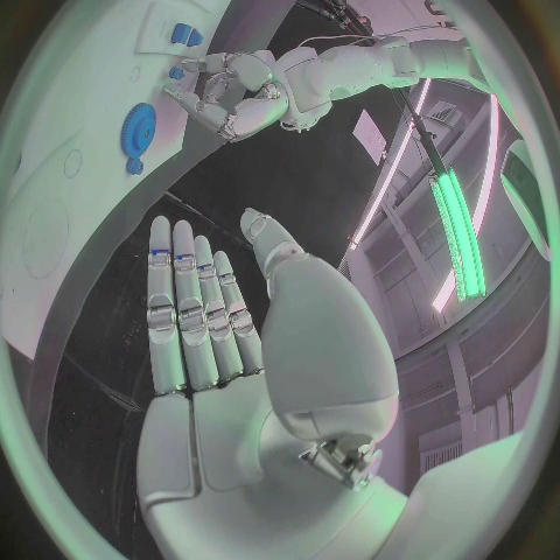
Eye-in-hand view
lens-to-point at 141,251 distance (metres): 0.594
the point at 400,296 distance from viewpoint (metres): 2.096
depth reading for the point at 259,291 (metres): 0.907
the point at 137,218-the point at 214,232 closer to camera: point at 137,218
